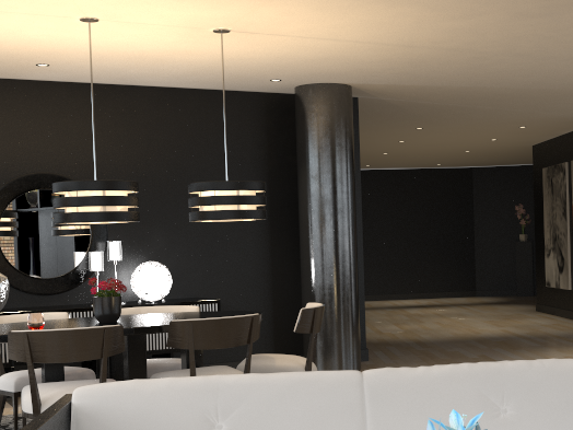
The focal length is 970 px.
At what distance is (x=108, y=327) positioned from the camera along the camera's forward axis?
5.67 m

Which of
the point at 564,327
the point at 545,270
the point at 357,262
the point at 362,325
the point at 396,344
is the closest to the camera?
the point at 357,262

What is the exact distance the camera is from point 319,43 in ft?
24.0

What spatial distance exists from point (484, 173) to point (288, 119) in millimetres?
11162

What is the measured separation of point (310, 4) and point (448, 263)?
14.5m

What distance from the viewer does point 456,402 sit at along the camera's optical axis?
3.22m

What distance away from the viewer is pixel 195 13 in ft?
20.9

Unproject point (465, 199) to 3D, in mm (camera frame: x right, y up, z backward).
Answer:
(3761, 326, -20102)

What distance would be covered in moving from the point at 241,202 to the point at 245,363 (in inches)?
43.8

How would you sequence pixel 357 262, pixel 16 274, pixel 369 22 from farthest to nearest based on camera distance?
pixel 357 262 → pixel 16 274 → pixel 369 22

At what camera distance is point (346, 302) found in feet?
29.8

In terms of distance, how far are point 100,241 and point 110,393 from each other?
5.75m

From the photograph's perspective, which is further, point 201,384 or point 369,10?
point 369,10

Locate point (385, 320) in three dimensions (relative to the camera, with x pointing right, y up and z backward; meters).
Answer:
(1.55, -1.65, -15.03)

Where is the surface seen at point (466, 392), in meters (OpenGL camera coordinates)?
(0.61, -0.60, -3.23)

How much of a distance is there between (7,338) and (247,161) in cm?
412

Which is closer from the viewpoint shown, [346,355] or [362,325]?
[346,355]

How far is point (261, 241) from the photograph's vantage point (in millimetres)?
9525

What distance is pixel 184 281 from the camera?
919cm

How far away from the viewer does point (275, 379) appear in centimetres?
326

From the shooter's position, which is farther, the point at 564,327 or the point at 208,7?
the point at 564,327

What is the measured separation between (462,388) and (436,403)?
0.34ft

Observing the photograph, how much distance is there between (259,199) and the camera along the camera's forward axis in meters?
6.68
